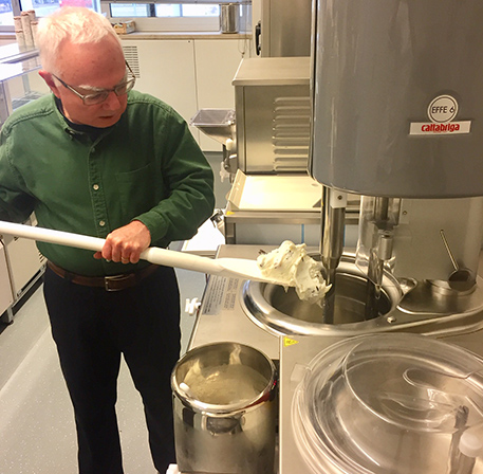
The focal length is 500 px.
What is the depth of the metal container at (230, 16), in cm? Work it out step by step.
Edges: (230, 3), (229, 34)
Physical size ≈ 27.4 cm
Size in pixels = √((230 − 229)² + (34 − 3)²) = 31 px
Depth = focal length × physical size ÷ size in pixels = 500 × 27.4 ÷ 31 = 441.9 cm
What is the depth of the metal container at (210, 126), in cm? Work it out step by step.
Edges: (190, 124), (235, 124)
Physical size ≈ 18.0 cm
Size in pixels = 235 − 190 = 45 px
Depth = focal length × physical size ÷ size in pixels = 500 × 18.0 ÷ 45 = 200.0 cm
